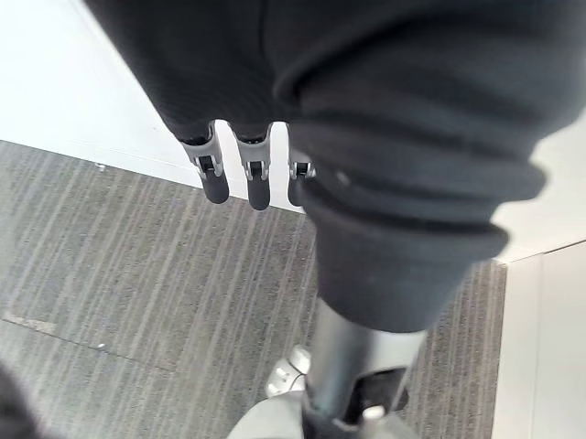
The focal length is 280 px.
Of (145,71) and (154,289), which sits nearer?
(145,71)

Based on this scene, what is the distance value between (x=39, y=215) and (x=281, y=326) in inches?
21.15

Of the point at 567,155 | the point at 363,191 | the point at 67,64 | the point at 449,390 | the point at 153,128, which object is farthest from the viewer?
the point at 449,390

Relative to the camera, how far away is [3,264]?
1.731ft

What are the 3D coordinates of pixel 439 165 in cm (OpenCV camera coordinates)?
(2.8, -1.3, 5.6)

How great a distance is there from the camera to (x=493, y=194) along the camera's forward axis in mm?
62

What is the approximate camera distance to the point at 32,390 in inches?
18.83

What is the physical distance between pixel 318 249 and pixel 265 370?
1.677 feet

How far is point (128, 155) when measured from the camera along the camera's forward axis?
0.545 meters

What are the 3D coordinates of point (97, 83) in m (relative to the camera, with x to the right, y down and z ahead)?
(-0.249, -0.178, 0.339)

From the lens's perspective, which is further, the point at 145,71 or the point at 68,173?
the point at 68,173

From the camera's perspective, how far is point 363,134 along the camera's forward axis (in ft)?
0.189

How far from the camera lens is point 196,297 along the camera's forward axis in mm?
541

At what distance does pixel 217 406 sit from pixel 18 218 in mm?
541

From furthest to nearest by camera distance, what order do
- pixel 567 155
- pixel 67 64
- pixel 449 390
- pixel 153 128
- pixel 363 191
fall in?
pixel 449 390
pixel 153 128
pixel 67 64
pixel 567 155
pixel 363 191

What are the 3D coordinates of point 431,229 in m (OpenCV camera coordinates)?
(0.029, 0.000, 0.061)

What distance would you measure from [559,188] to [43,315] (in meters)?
0.812

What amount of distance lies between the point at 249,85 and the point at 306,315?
51.6 cm

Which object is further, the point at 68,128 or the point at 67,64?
the point at 68,128

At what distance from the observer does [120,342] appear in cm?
50.8

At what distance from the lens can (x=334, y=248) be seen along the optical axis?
0.067 meters

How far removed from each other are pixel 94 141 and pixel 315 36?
623mm

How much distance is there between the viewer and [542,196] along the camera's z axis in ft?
1.045
